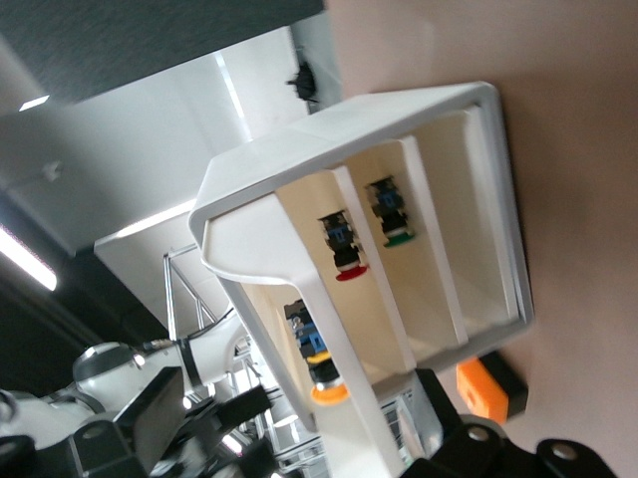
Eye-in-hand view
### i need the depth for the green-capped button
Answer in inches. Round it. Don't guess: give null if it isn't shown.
approximately 18 inches

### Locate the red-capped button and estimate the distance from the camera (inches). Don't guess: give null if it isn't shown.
(348, 262), 17 inches

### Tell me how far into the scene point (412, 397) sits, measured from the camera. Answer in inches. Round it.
approximately 6 inches

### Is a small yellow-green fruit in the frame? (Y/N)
N

